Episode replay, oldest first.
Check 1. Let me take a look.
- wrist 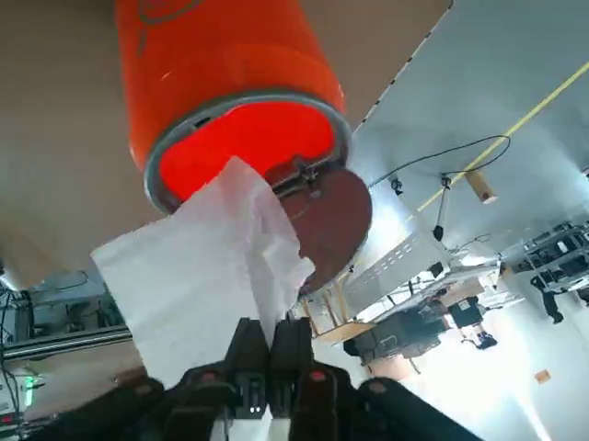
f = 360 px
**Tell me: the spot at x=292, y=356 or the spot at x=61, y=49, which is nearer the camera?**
In the comparison between the spot at x=292, y=356 and the spot at x=61, y=49, the closer to the camera is the spot at x=292, y=356.

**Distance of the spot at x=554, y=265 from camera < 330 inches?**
Yes

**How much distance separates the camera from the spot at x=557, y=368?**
Looking through the camera, the spot at x=557, y=368 is about 198.8 inches away.

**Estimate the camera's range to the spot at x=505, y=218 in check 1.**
The spot at x=505, y=218 in check 1 is at a depth of 146.3 inches.

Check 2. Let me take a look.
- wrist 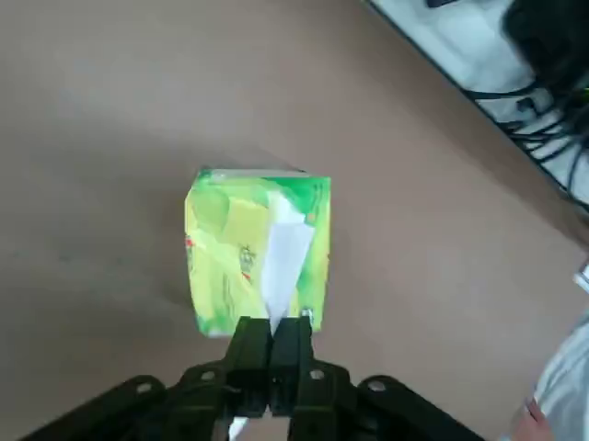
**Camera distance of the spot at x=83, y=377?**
The spot at x=83, y=377 sits 12.0 inches from the camera.

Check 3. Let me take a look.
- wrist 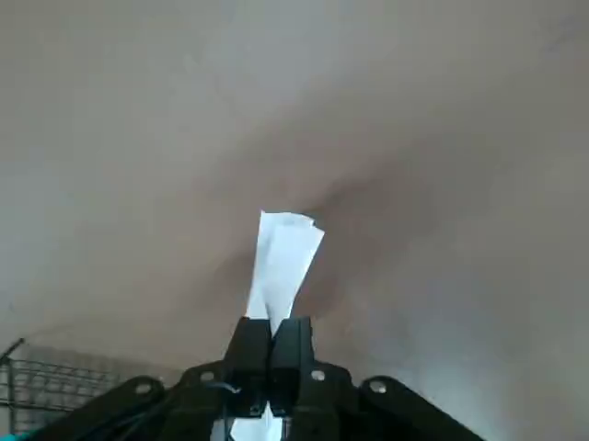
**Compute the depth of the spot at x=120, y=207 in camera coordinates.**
The distance from the camera to the spot at x=120, y=207 is 11.0 inches.

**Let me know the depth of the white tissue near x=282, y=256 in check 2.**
In camera coordinates, the white tissue near x=282, y=256 in check 2 has a depth of 6.2 inches.

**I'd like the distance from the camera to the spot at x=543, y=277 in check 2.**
The depth of the spot at x=543, y=277 in check 2 is 16.9 inches.

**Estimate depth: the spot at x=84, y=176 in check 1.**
The spot at x=84, y=176 in check 1 sits 19.7 inches from the camera.

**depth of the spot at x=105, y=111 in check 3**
Looking through the camera, the spot at x=105, y=111 in check 3 is about 10.0 inches away.

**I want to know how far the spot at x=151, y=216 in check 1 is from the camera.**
The spot at x=151, y=216 in check 1 sits 24.7 inches from the camera.

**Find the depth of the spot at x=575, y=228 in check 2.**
The distance from the camera to the spot at x=575, y=228 in check 2 is 16.8 inches.

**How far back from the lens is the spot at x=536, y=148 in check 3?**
The spot at x=536, y=148 in check 3 sits 10.5 inches from the camera.

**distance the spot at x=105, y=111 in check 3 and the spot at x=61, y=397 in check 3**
Measured in 3D, the distance from the spot at x=105, y=111 in check 3 to the spot at x=61, y=397 in check 3 is 11.1 inches.

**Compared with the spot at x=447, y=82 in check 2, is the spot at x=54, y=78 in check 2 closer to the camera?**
Yes

